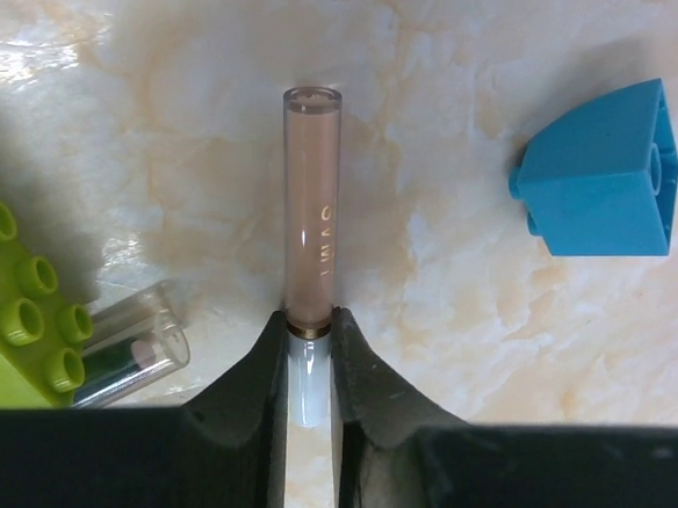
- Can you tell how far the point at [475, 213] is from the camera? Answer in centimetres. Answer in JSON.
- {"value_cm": 14.8}
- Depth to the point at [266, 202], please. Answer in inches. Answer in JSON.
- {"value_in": 5.0}
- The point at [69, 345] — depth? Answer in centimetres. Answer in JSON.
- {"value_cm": 11.9}
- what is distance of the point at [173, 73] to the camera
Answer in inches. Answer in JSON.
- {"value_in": 4.1}
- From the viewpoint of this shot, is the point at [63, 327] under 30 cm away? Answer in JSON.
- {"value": true}
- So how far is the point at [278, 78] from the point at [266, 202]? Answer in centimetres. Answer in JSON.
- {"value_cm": 3.1}
